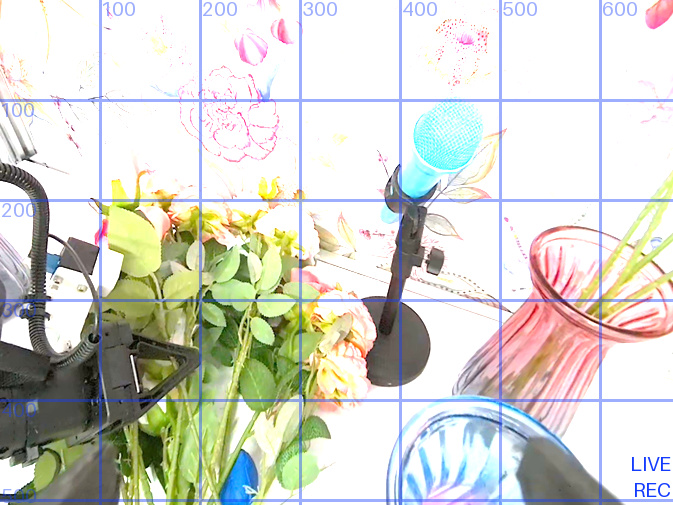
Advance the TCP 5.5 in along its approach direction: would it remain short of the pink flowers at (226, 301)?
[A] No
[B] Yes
B
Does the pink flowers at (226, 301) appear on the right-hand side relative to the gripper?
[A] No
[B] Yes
A
